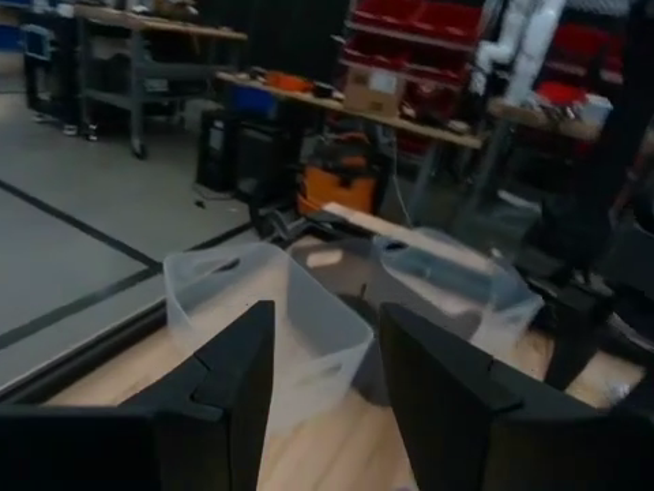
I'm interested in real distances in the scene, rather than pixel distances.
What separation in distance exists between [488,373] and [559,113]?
2.801 meters

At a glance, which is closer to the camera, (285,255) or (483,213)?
(285,255)

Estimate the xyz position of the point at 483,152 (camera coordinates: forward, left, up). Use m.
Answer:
(2.781, -0.949, 0.572)

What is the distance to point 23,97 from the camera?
13.766ft

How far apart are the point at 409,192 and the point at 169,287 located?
3232mm

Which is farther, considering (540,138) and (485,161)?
(540,138)

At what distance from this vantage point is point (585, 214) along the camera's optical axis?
21.54 inches

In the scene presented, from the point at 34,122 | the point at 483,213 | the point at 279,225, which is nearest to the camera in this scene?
the point at 279,225

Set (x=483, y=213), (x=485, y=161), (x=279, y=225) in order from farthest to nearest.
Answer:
(x=483, y=213)
(x=485, y=161)
(x=279, y=225)

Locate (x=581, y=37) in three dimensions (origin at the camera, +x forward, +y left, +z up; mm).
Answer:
(3286, -1812, 1488)

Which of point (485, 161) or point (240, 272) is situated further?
point (485, 161)

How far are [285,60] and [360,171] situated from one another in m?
2.435

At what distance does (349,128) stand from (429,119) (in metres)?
0.656

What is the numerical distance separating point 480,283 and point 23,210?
2.491 meters

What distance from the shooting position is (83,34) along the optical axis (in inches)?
124.95

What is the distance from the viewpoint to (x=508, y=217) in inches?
127.99

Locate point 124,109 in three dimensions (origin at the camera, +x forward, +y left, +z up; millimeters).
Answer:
(3630, 1725, 1154)

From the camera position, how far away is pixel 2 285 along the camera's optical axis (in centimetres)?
170.6

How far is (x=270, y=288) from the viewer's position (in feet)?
1.731

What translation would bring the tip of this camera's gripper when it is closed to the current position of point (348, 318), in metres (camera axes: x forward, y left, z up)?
(0.319, -0.018, -0.050)

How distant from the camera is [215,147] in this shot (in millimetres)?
3013

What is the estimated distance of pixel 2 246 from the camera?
77.12 inches

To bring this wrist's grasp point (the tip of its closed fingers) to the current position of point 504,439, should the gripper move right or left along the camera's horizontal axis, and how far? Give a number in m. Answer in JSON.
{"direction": "right", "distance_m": 0.021}

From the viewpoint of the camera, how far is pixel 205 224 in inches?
102.03

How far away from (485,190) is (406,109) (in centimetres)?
78.4

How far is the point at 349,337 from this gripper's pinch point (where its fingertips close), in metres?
0.328

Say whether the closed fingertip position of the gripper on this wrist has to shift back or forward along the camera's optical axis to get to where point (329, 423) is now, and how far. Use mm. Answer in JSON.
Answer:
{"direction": "forward", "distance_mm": 295}
